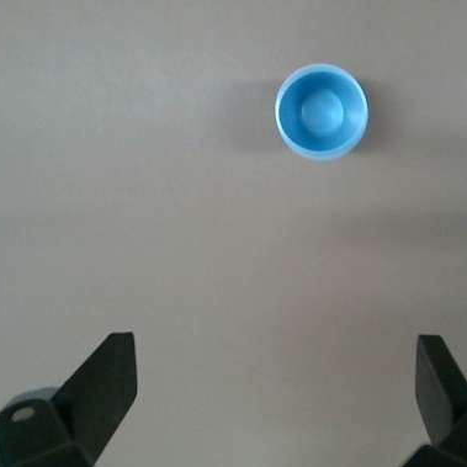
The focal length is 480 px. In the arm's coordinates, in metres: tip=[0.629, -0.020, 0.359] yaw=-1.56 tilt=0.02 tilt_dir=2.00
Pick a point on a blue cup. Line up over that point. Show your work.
Blue cup: pixel (319, 112)
Where the gripper would land: (304, 207)
Gap right in the image ~ 0.018 m
Gap up in the image ~ 0.102 m
Image right, in the arm's axes = (cos(yaw), sin(yaw)) = (cos(-1.56), sin(-1.56)) = (0.011, -1.000)
Image up, in the arm's axes = (-sin(yaw), cos(yaw)) = (1.000, 0.011)
Move = gap right * image right + gap up * image up = 0.018 * (0.011, -1.000) + 0.102 * (1.000, 0.011) = (0.102, -0.017) m
Goal = tip + move = (0.629, -0.020) + (0.102, -0.017) = (0.731, -0.037) m
Length of the move = sqrt(0.102**2 + (-0.017)**2) = 0.103 m
Lined up before the move (within 0.02 m)? 0.103 >= 0.02, so no
